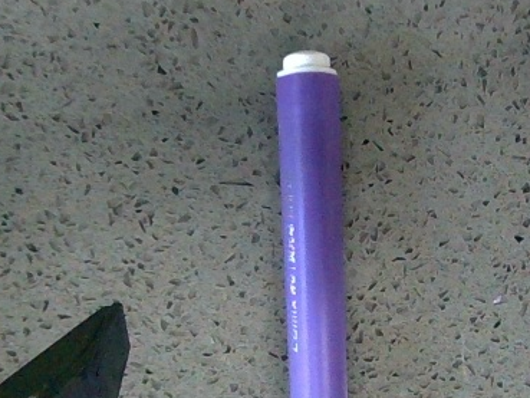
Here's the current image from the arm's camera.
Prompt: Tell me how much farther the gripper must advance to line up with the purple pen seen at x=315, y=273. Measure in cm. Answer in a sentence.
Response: In the gripper's forward direction, the gap from the tips to the purple pen seen at x=315, y=273 measures 4.3 cm.

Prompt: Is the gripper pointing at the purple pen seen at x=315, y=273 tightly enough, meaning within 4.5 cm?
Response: Yes

